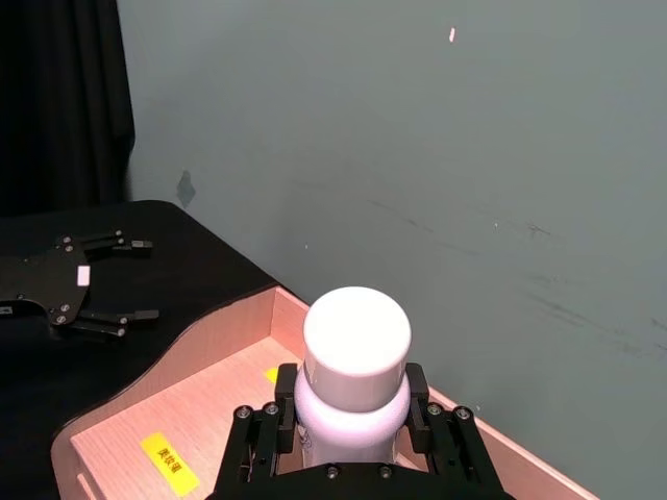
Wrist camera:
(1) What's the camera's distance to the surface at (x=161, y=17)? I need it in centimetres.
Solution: 70.0 centimeters.
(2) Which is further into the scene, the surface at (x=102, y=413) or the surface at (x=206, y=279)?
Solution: The surface at (x=206, y=279).
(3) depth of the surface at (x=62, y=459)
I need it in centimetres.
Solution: 26.4 centimeters.
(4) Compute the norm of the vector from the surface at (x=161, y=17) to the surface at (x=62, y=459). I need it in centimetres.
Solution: 70.3 centimeters.
